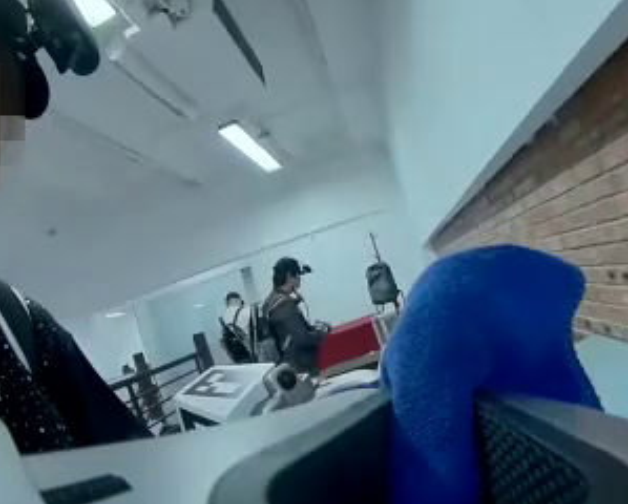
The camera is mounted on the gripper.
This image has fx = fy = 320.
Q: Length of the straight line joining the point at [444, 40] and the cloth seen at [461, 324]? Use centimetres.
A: Approximately 123.8cm.
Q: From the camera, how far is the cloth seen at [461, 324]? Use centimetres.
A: 9.6cm.
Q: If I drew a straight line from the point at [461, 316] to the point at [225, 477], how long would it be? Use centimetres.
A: Around 8.1cm.
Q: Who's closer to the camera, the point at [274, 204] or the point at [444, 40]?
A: The point at [444, 40] is closer.
